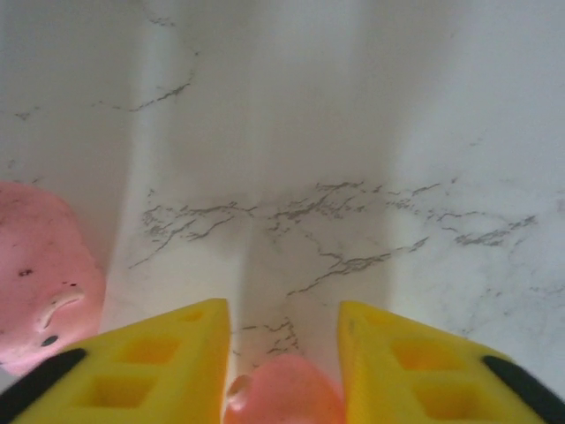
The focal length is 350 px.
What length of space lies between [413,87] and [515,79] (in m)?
0.038

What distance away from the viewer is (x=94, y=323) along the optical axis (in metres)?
0.088

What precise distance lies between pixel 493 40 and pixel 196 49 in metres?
0.100

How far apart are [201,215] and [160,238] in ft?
0.045

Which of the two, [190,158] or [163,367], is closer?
[163,367]

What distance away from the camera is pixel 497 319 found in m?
0.110

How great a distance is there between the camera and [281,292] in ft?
0.336

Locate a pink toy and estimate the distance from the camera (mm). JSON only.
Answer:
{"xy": [287, 392], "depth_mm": 82}

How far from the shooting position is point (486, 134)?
0.376ft

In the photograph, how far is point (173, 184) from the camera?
0.101 m

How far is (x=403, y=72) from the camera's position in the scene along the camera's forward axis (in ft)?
0.370

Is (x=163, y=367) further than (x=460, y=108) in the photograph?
No

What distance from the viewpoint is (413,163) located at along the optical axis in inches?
4.36

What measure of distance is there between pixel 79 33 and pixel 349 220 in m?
0.098

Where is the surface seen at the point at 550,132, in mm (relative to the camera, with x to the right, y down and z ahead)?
(93, -27, 118)

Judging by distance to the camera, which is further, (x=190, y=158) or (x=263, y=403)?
(x=190, y=158)

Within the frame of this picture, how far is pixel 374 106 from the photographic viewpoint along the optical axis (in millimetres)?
111

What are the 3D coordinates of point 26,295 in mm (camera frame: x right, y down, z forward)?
(-53, 18, 72)
